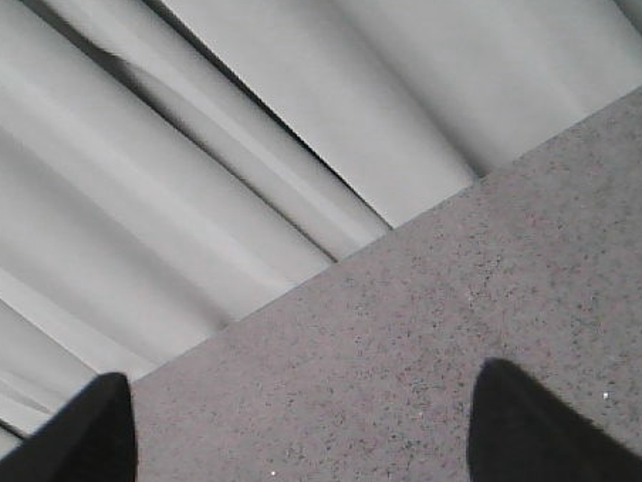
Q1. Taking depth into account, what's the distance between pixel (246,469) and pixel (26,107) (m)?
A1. 0.384

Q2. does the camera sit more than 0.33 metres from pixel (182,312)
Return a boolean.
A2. true

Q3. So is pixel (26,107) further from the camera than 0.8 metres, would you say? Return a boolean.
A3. false

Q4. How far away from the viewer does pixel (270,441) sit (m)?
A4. 0.586

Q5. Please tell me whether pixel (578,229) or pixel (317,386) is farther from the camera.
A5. pixel (317,386)

